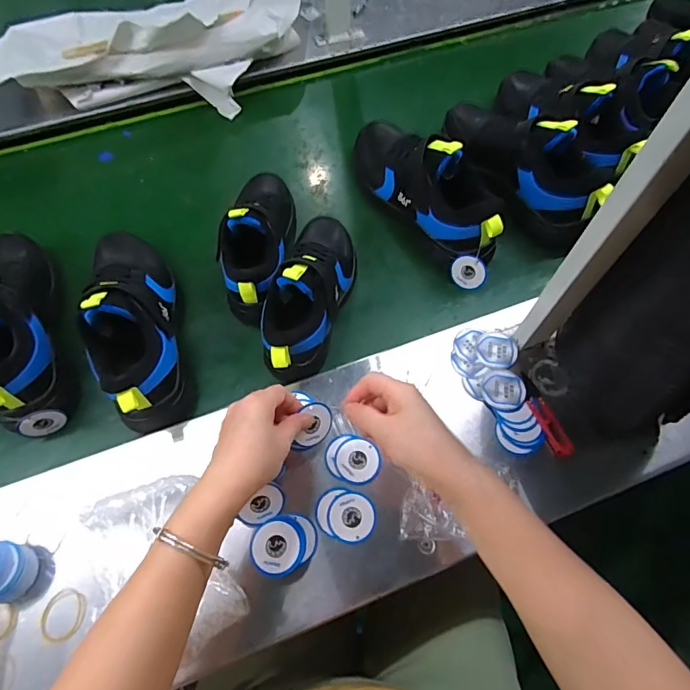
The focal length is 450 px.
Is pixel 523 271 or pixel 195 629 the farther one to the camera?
pixel 523 271

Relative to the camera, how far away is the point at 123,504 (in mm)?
433

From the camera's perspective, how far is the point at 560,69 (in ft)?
2.43

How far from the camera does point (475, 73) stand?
77.7 cm

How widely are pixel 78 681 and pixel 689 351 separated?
502 millimetres

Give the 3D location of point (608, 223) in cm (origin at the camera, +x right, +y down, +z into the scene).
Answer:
(20.4, -9.4, 34.7)

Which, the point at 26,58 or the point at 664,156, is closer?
the point at 664,156

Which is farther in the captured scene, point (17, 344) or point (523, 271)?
point (523, 271)

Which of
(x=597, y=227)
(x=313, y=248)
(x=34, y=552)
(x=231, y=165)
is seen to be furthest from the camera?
(x=231, y=165)

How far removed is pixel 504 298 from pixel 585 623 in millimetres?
392

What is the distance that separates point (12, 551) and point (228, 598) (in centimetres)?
21.2

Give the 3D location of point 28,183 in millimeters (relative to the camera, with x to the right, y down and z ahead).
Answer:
(-520, -265, 734)

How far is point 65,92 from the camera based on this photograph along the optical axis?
0.71 meters

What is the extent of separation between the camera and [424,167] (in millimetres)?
572

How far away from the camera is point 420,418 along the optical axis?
0.37 m

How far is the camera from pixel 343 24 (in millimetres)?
798

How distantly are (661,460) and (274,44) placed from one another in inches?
32.35

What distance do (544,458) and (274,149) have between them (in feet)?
2.00

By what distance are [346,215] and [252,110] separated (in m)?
0.28

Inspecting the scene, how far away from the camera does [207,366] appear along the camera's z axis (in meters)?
0.57

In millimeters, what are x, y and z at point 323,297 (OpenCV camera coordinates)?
(-25, -54, 512)

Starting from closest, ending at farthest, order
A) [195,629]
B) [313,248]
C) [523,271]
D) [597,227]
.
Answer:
1. [597,227]
2. [195,629]
3. [313,248]
4. [523,271]

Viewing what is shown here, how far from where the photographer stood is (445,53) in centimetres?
81.1
